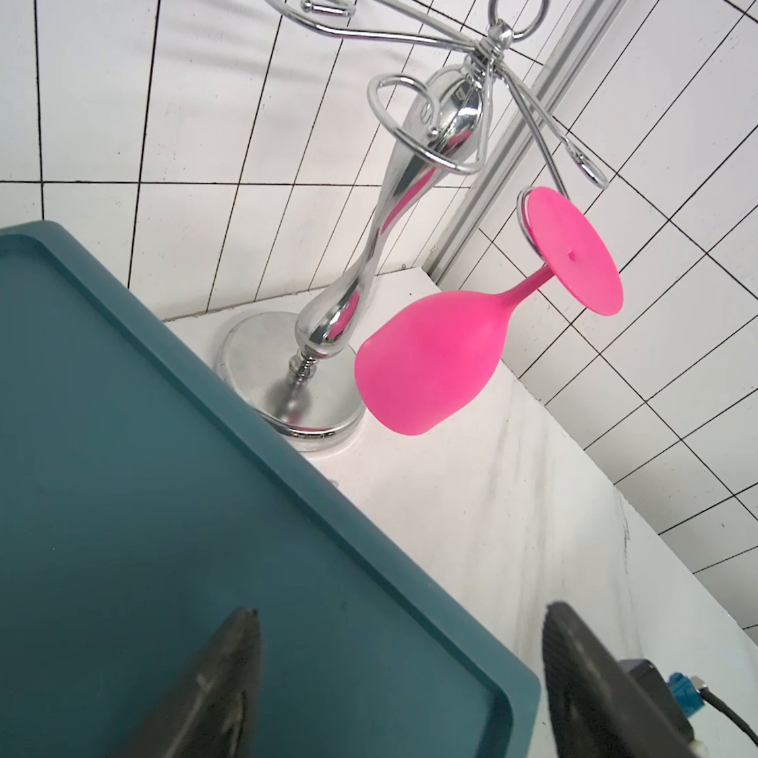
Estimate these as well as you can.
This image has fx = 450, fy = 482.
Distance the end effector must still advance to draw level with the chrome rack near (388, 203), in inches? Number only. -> 9.4
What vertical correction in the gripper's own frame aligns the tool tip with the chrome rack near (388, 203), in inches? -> 1.7 up
